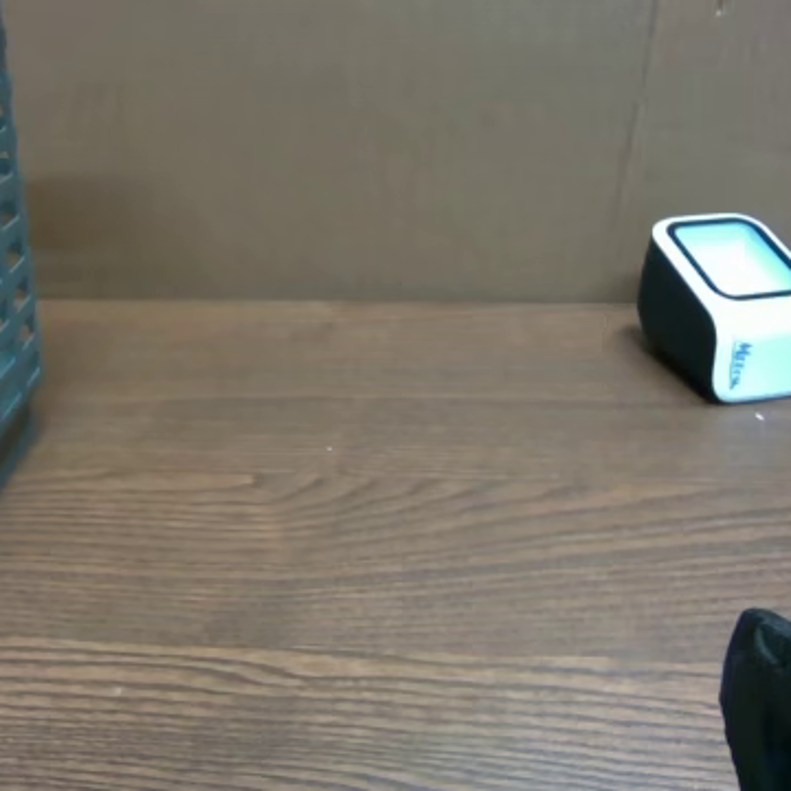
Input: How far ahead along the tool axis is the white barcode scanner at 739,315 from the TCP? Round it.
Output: 35cm
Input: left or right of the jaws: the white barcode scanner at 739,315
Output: right
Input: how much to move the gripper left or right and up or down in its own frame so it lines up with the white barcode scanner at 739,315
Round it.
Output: right: 25cm / down: 8cm
